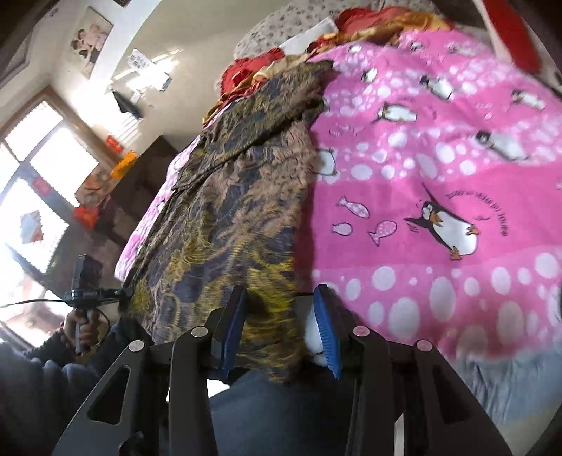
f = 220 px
Prompt: depth of the surface at (100, 244) relative to the surface at (415, 164), how much more
I need it in centimeters.
Response: 164.0 centimetres

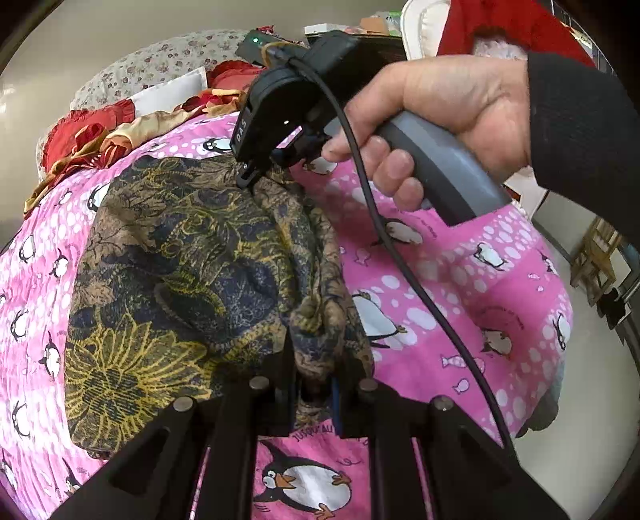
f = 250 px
Prompt: depth of the surface at (350, 180) relative to the surface at (359, 429), how much more
I need it in centimeters.
Response: 19.3 centimetres

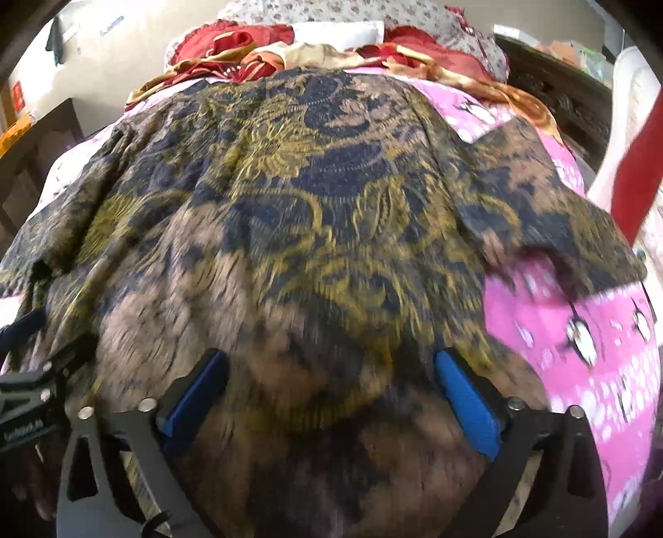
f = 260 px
Prompt: depth of the surface at (316, 160) relative to the surface at (424, 348), how much more
I need it in centimeters.
Response: 6.2 centimetres

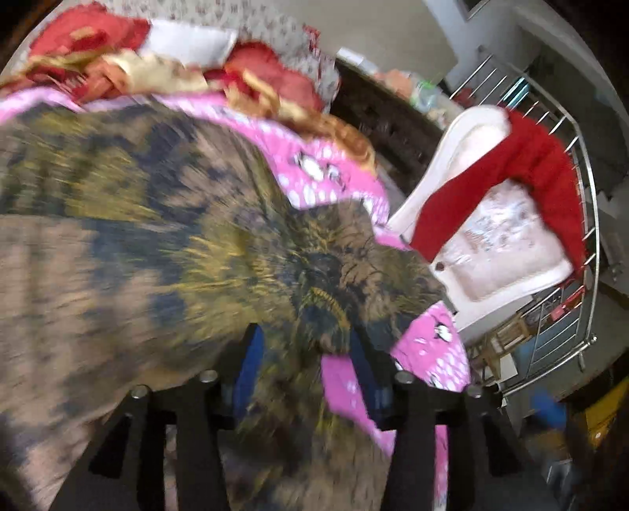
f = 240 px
Prompt: depth of the surface at (483, 337) relative to the surface at (280, 295), how much more
I need it in centimeters.
Response: 119.7 centimetres

